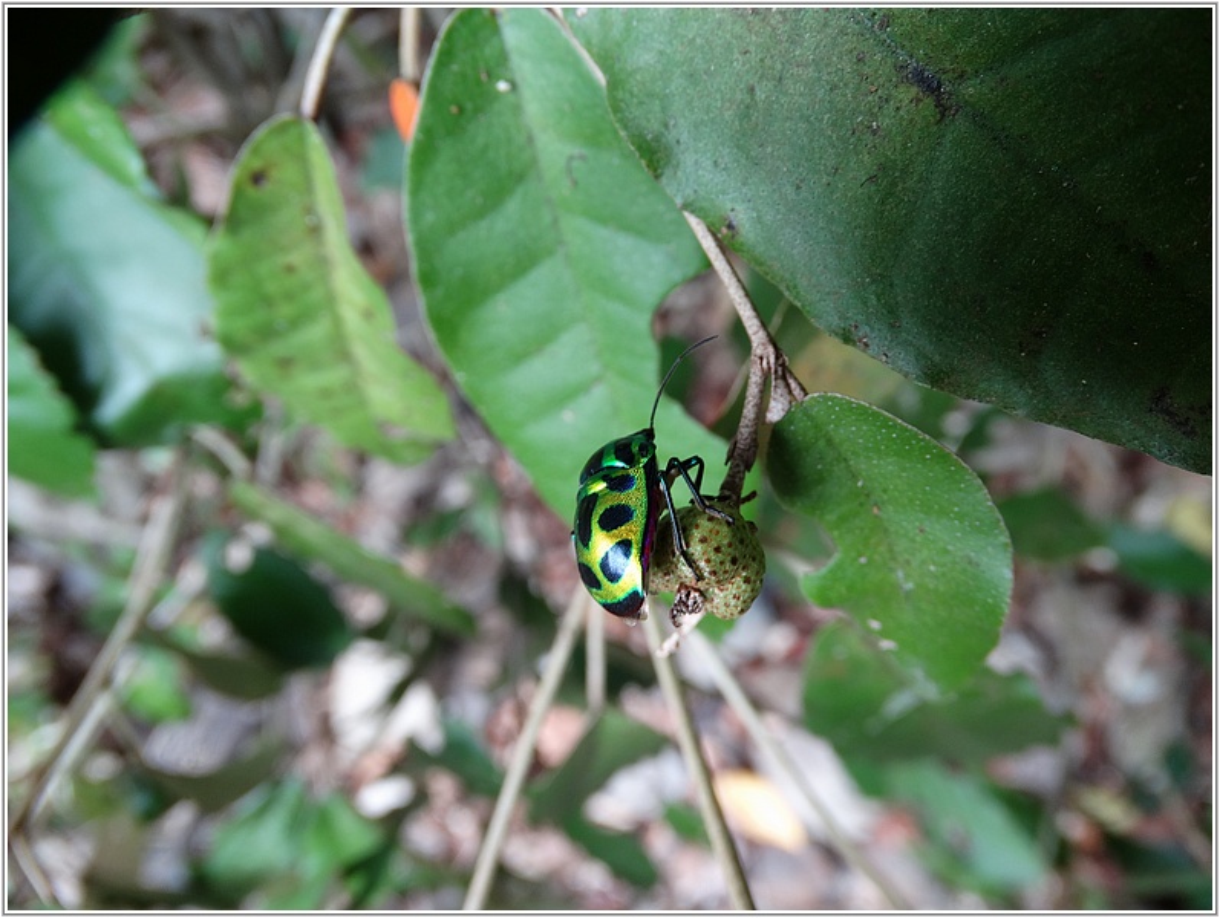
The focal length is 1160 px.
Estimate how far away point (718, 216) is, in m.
0.084
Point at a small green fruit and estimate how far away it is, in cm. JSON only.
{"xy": [712, 560], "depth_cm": 8.1}
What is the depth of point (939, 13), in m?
0.078
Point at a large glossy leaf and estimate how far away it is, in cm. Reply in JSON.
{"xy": [955, 192], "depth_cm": 8.0}
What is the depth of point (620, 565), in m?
0.086
